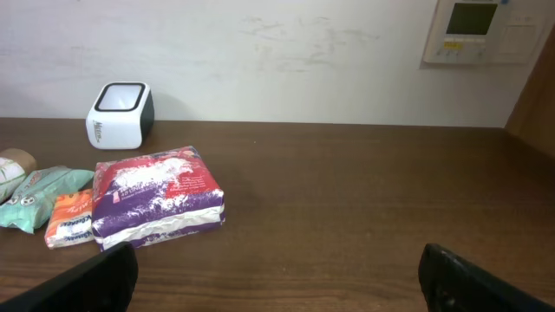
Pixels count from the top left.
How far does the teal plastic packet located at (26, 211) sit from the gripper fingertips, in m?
0.340 m
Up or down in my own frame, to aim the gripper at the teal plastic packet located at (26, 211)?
down
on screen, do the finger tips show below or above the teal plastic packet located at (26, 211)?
below
